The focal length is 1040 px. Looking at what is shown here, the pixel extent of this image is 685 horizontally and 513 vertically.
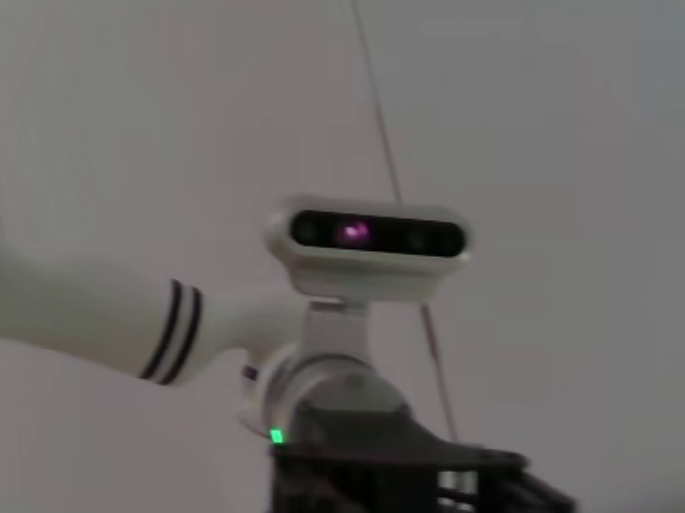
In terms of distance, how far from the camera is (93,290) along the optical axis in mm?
519

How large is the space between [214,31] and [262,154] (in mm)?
106

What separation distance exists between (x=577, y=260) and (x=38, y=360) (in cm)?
45.1

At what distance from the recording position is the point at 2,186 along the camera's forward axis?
0.825 meters

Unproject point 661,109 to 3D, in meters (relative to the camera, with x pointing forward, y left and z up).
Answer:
(0.882, -0.270, 0.125)

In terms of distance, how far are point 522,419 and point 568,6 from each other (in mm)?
350

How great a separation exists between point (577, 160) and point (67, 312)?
50.9 cm

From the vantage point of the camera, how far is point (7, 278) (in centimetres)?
48.7

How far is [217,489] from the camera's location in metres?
0.855

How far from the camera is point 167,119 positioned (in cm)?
83.8

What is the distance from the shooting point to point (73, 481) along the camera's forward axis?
84.4cm

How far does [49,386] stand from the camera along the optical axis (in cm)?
83.7

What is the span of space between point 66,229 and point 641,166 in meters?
0.480

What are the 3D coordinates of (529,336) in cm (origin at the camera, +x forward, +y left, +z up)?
(88.7, -15.8, -6.8)

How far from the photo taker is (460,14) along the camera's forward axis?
86.3 cm

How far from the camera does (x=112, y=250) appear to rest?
2.751 ft

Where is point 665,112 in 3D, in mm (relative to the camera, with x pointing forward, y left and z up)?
(883, -273, 122)

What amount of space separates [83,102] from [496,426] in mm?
433
